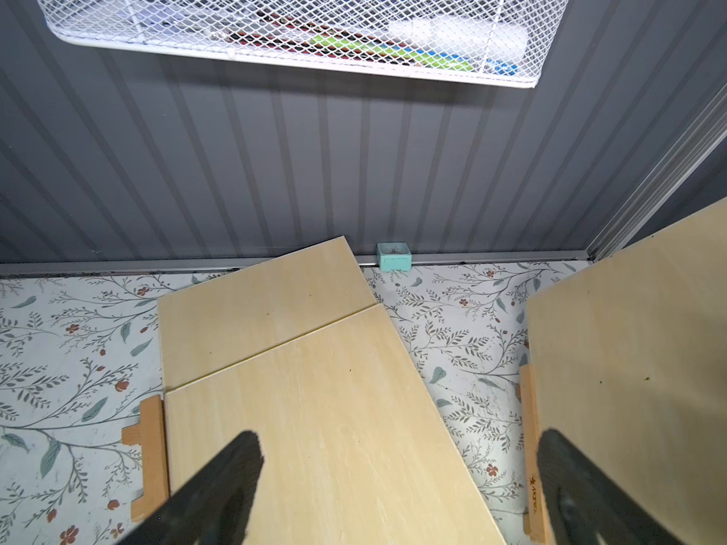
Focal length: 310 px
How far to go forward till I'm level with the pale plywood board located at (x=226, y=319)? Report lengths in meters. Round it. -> 0.30
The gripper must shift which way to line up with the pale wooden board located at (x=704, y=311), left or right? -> right
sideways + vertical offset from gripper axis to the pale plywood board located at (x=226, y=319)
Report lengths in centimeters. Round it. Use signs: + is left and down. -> (+25, +17)
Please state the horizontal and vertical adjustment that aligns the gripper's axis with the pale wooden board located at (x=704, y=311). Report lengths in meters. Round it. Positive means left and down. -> (-0.25, +0.05)
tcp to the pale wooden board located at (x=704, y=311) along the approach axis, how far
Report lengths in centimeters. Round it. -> 14
